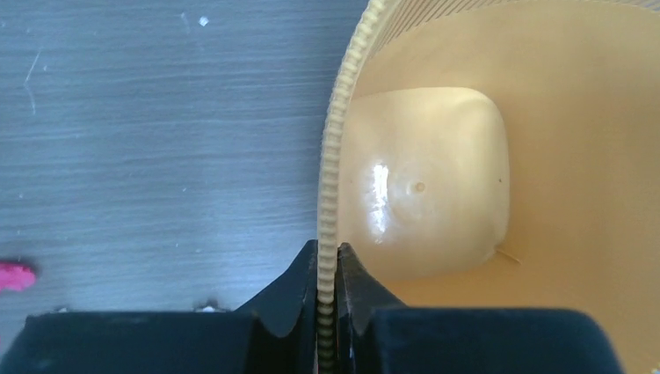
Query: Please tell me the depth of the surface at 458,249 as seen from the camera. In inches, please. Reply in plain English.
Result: I'd say 12.3 in.
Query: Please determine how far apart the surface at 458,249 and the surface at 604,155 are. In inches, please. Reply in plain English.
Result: Looks like 4.8 in.
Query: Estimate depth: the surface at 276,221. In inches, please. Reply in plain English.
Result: Depth: 15.5 in.
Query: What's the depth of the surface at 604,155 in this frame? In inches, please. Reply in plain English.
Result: Somewhere near 9.4 in.
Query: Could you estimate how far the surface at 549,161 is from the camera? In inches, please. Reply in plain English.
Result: Approximately 10.8 in.
